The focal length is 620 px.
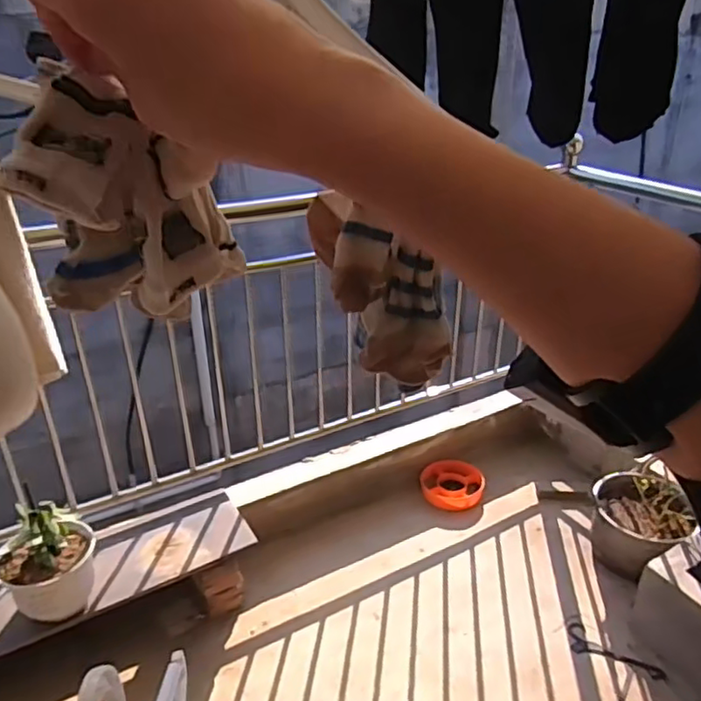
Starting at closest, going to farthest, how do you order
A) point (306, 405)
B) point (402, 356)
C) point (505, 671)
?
point (402, 356) → point (505, 671) → point (306, 405)

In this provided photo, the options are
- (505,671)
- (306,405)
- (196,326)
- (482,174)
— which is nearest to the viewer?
(482,174)

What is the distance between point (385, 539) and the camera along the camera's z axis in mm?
2359

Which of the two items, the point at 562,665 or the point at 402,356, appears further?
the point at 562,665

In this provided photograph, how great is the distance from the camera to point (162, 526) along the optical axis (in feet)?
6.64

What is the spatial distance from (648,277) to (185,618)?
210.3cm

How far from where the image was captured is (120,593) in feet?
5.97

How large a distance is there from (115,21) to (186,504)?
2063mm

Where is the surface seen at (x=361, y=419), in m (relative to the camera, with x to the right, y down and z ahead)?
(0.044, 0.271, 2.411)

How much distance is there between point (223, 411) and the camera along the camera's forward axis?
215.7 centimetres

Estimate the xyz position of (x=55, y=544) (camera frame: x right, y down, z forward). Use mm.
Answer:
(-746, 492, 1619)

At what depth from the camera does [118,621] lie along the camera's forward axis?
1.94 metres

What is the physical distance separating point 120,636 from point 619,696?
1.48 m

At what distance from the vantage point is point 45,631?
171.6 cm

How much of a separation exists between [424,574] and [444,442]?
1.733ft

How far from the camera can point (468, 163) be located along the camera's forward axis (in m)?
0.21

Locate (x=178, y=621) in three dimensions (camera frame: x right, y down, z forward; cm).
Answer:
(-54.2, 86.1, 199.2)

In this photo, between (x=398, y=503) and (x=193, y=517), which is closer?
(x=193, y=517)

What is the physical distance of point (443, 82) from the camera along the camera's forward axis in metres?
0.66

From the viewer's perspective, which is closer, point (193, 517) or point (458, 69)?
point (458, 69)

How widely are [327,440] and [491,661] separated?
945 mm

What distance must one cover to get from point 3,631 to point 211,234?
5.839 feet

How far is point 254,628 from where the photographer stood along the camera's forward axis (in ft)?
6.65
